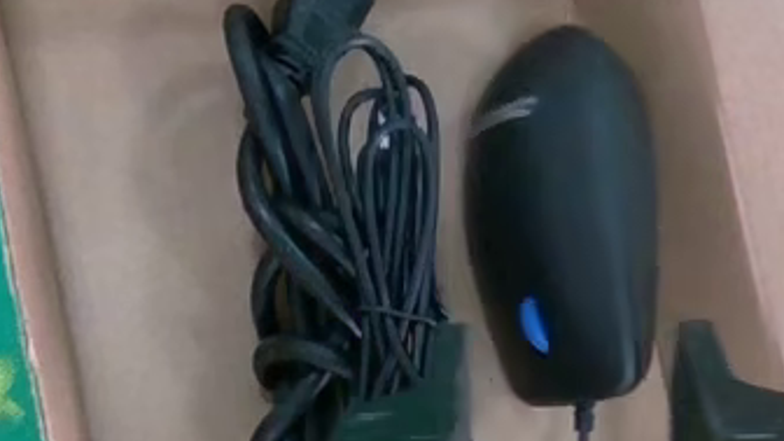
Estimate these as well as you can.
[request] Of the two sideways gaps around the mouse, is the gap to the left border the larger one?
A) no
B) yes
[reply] B
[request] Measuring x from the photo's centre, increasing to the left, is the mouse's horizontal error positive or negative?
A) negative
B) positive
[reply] A
